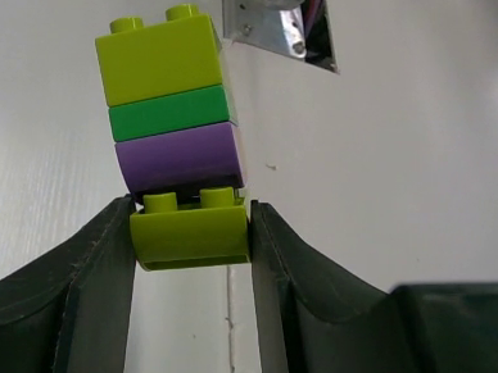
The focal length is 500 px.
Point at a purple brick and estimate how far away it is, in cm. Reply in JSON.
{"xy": [202, 157], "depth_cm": 13.4}
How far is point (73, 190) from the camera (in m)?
0.34
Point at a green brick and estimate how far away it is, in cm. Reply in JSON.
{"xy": [199, 107], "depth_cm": 13.1}
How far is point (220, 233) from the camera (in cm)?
13.4
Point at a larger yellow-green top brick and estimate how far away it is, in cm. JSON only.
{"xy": [167, 58], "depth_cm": 13.1}
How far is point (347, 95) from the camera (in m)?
0.50
